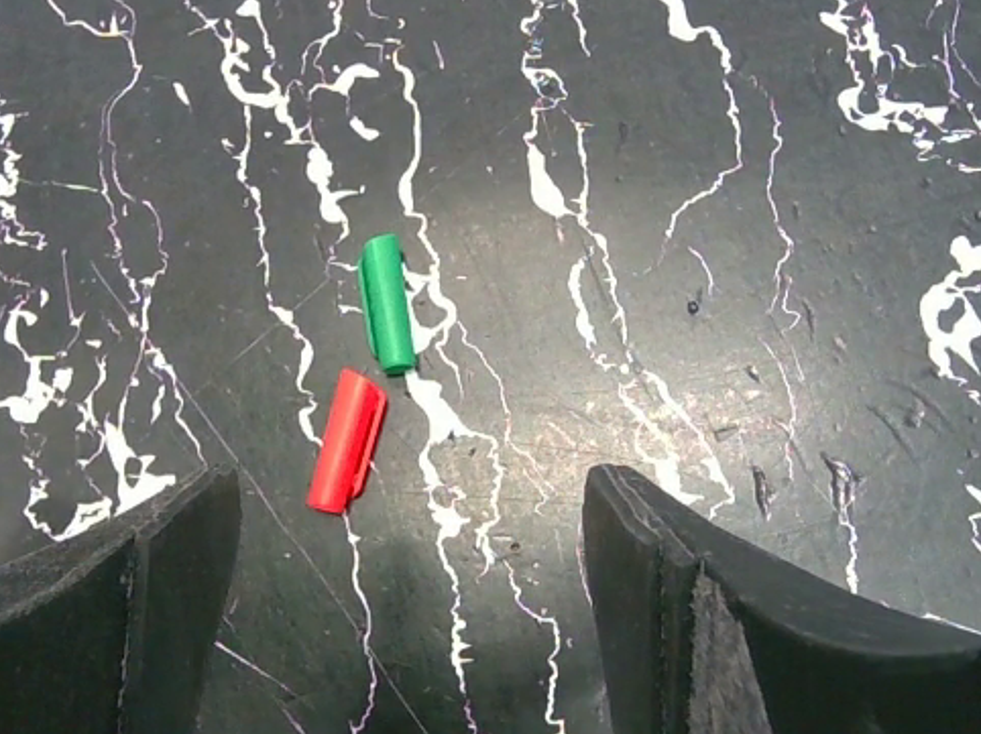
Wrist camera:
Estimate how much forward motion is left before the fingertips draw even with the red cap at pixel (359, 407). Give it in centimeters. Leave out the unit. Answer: 6.5
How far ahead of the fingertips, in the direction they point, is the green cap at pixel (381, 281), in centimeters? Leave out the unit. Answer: 9.8
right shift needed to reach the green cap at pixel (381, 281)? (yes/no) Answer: no
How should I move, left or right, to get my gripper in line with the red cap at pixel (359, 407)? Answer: left
